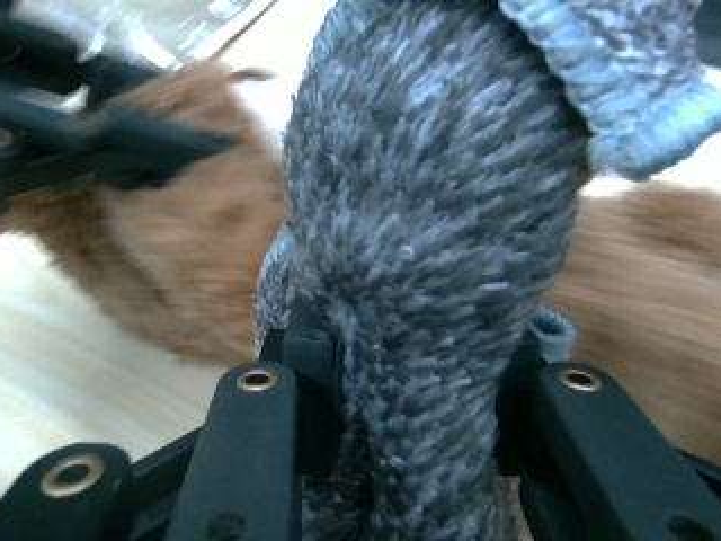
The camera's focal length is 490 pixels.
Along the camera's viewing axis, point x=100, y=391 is 23.4 centimetres out.
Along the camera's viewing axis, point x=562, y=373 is 7.5 centimetres out.
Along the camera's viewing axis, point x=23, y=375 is 23.9 centimetres out.
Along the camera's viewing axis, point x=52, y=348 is 24.6 centimetres out.
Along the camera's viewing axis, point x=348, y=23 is 6.3 centimetres out.
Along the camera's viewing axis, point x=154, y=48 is 37.9 centimetres out.
